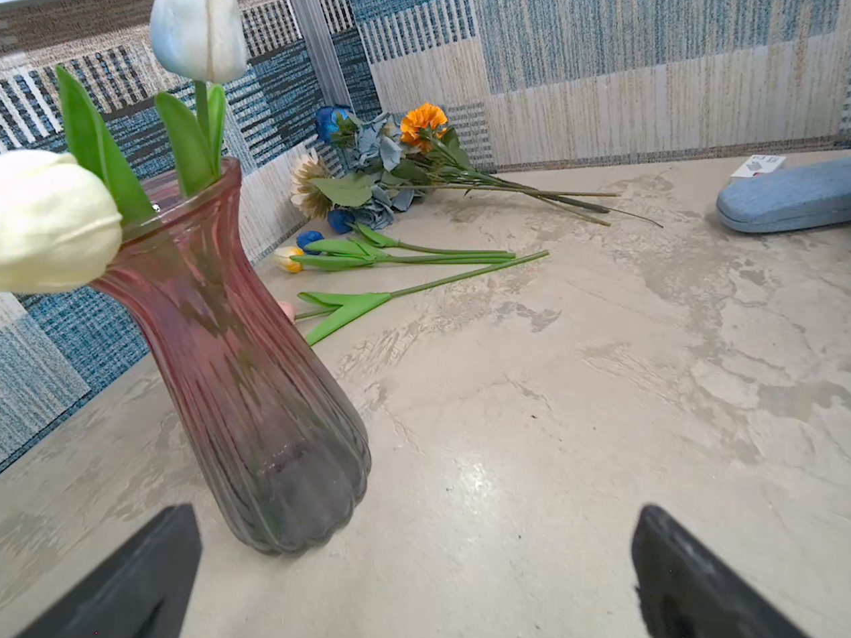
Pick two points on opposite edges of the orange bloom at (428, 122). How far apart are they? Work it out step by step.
True span ≈ 7.3 cm
Edges: (403, 142), (443, 111)
Span in pixels = √((443 − 403)² + (142 − 111)²) = 51 px
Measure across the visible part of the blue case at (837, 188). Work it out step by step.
True span ≈ 5.2 cm
Edges: (832, 160), (843, 222)
Span in pixels = √((843 − 832)² + (222 − 160)²) = 63 px
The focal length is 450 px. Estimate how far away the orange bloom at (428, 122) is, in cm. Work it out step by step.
Distance = focal length × true span / span in pixels = 450 × 7.3 / 51 = 64.4 cm
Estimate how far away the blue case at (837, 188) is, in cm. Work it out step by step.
Distance = focal length × true span / span in pixels = 450 × 5.2 / 63 = 37.1 cm
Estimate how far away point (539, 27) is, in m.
0.623
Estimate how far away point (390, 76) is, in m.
0.783
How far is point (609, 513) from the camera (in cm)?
25.2
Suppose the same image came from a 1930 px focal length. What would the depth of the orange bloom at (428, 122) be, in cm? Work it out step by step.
Distance = focal length × true span / span in pixels = 1930 × 7.3 / 51 = 276.3 cm
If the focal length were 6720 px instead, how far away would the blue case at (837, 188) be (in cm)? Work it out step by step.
Distance = focal length × true span / span in pixels = 6720 × 5.2 / 63 = 554.7 cm
